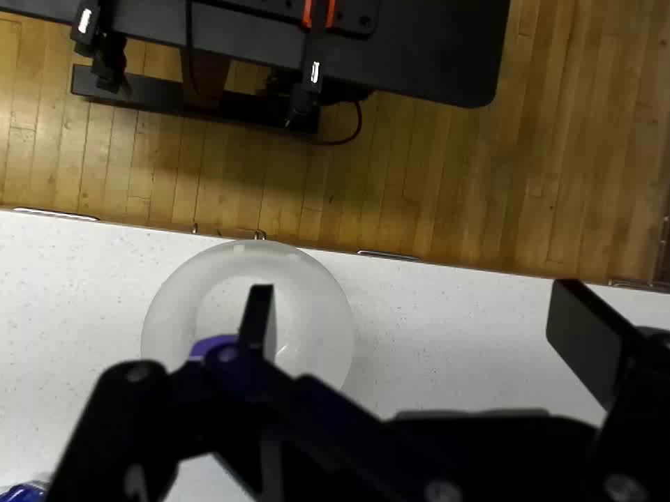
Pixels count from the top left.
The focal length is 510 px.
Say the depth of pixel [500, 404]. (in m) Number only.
0.67
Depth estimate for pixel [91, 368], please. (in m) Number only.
0.52
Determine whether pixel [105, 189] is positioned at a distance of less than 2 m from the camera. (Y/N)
Y
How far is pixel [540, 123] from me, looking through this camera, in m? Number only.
1.58
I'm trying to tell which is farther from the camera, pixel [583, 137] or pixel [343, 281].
pixel [583, 137]
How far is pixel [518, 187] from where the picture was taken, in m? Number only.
1.59
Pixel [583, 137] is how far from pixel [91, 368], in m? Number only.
1.58
